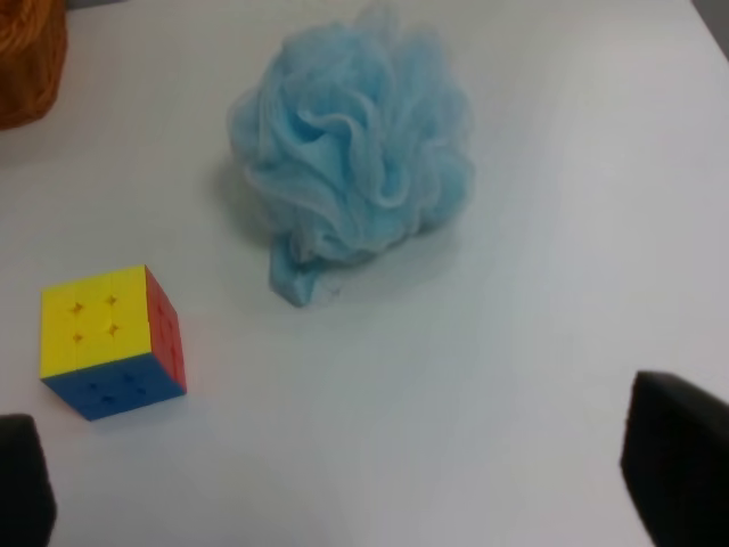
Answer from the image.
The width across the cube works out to 6.7 centimetres.
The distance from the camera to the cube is 28.5 centimetres.
